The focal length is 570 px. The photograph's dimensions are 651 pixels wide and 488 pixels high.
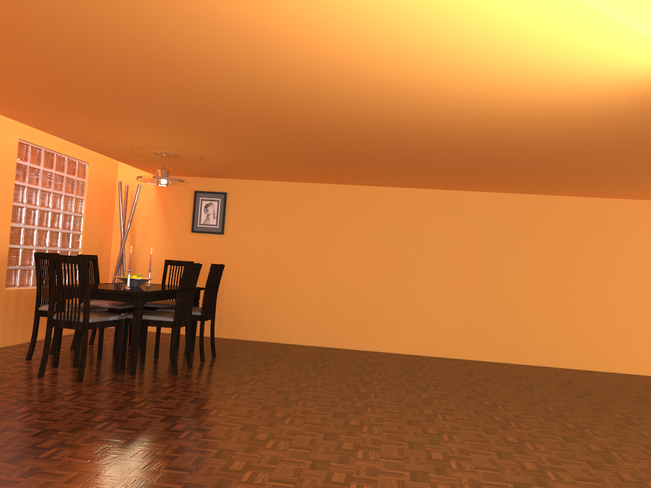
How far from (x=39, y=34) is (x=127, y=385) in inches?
86.2

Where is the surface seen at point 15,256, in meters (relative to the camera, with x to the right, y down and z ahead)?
(-2.59, 0.10, 4.77)

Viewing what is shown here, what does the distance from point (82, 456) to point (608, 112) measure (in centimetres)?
291

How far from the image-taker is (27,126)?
15.7 feet

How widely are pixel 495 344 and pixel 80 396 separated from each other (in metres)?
3.98

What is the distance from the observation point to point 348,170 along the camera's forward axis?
5.14 metres

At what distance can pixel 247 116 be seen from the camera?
3.46 meters

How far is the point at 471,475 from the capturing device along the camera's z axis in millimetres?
2434

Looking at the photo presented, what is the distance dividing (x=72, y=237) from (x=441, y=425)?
4.07 m

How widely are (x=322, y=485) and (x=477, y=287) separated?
3.95m

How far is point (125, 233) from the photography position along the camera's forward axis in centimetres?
597

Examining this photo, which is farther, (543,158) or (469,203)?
(469,203)

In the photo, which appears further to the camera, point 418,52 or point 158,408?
point 158,408

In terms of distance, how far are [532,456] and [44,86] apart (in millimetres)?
3177

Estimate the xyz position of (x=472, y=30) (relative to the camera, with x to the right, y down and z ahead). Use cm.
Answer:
(52, -75, 202)

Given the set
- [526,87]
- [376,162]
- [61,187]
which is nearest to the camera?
[526,87]

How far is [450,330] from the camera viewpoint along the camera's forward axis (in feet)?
19.1

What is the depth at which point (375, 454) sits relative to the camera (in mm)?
2627

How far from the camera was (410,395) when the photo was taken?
12.9 ft

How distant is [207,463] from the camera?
236cm

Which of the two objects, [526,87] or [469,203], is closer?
[526,87]

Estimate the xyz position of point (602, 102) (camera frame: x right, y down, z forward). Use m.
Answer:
(1.32, -0.67, 2.72)

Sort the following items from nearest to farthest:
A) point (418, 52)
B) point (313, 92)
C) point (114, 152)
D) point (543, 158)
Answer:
point (418, 52), point (313, 92), point (543, 158), point (114, 152)
